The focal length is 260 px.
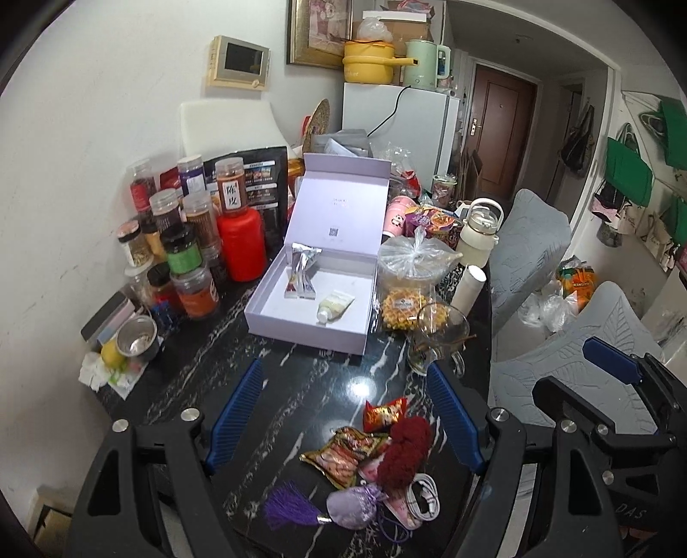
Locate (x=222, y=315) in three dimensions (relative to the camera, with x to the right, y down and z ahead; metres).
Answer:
(-0.249, 0.052, 0.506)

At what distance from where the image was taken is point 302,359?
0.448m

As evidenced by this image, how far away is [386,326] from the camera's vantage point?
507 millimetres

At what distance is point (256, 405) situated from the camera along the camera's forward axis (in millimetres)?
375

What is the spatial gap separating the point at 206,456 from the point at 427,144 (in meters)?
1.197

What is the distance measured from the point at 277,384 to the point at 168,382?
20.9cm

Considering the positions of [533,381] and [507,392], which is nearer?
[533,381]

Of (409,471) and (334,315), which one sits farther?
(334,315)

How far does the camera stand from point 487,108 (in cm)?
257.7

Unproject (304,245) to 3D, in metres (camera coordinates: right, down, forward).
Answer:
(-0.086, -0.103, 0.591)

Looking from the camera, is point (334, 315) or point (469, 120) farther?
point (469, 120)

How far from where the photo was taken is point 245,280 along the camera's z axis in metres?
0.580

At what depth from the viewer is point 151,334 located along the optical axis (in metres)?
0.413

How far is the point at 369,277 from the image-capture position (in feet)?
1.994

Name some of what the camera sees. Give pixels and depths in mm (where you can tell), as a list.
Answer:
- pale cream tube (334, 304): 520 mm
- purple tassel (287, 508): 257 mm
- glass cup (438, 331)
- coiled white cable (423, 495)
- lilac sachet (354, 507): 242 mm
- lilac box (309, 331): 443 mm

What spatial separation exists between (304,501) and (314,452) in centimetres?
7.7

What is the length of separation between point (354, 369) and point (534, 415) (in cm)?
44.0

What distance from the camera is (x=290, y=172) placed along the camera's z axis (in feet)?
2.428
